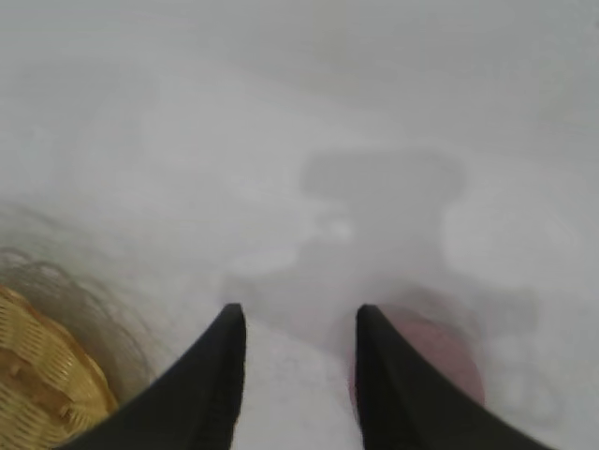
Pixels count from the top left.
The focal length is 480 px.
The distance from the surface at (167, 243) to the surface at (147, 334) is 56 millimetres.
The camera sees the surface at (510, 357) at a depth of 266 millimetres.
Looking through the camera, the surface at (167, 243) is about 297 millimetres away.
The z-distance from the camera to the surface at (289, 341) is 282 millimetres.
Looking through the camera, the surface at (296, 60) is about 296 millimetres away.
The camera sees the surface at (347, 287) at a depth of 278 millimetres.
